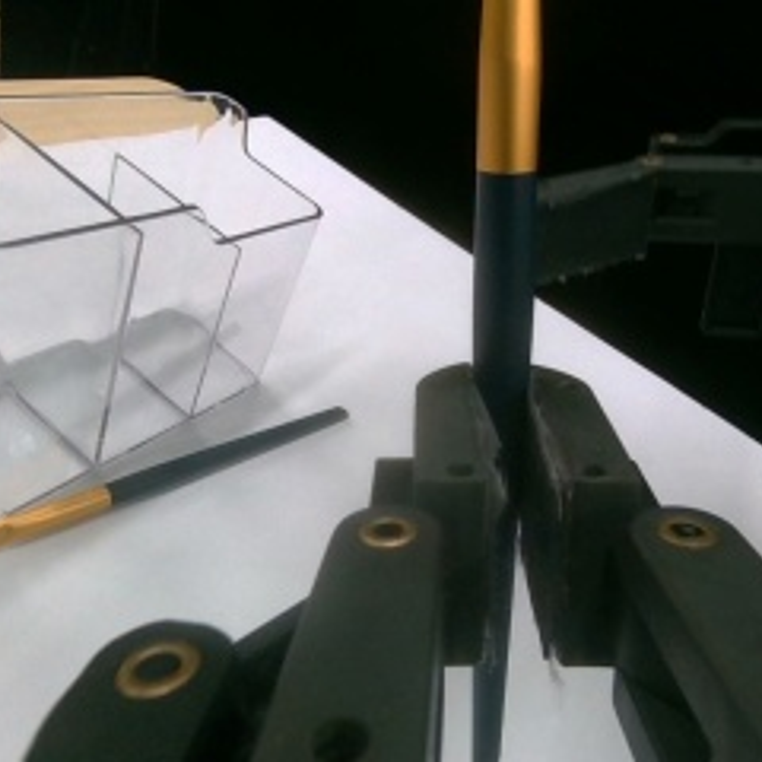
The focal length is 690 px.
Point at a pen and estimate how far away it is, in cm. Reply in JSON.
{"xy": [52, 515], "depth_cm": 20.2}
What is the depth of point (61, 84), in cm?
44.7
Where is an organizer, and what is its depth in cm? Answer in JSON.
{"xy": [68, 236], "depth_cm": 15.4}
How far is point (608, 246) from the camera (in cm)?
17.2
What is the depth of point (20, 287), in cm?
15.2
